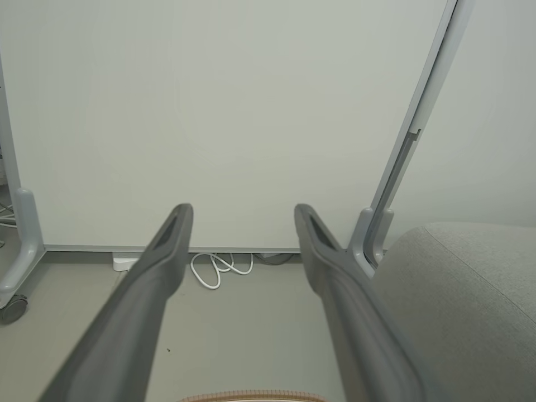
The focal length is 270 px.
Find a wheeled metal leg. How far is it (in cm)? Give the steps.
Location: (4, 300)
Edge pixels: (4, 321), (35, 202)
Apparent size = √((35 - 4)² + (321 - 202)²) = 123 px
Real size ≈ 27.5 cm
Distance = focal length × real size / apparent size = 270 × 27.5 / 123 = 60.4 cm
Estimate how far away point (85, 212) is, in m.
0.69
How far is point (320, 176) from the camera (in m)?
0.77
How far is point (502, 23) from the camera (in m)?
0.65
